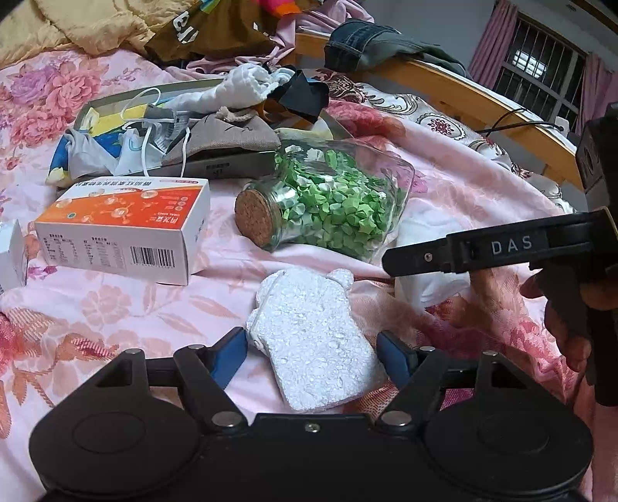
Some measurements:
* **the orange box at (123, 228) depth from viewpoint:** 6 inches
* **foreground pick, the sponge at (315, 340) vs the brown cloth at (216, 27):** the sponge
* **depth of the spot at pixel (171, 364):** 4 inches
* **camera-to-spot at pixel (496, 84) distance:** 75 inches
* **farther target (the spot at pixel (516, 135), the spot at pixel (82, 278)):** the spot at pixel (516, 135)
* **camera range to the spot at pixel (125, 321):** 6 inches
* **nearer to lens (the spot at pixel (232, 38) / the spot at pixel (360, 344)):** the spot at pixel (360, 344)
